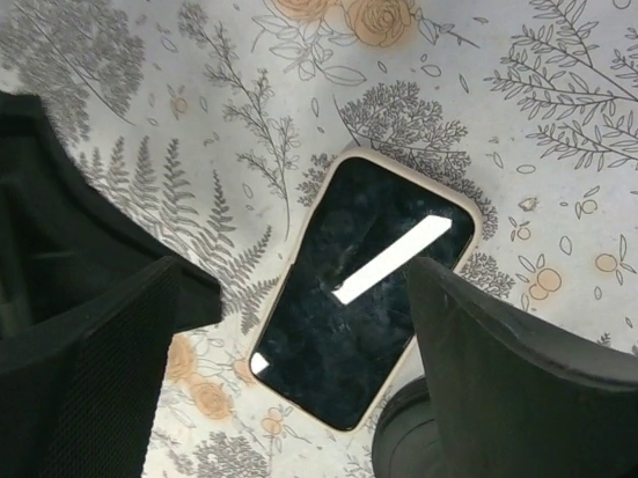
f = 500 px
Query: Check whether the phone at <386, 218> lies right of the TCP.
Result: yes
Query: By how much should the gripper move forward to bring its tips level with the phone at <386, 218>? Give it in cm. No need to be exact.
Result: roughly 6cm
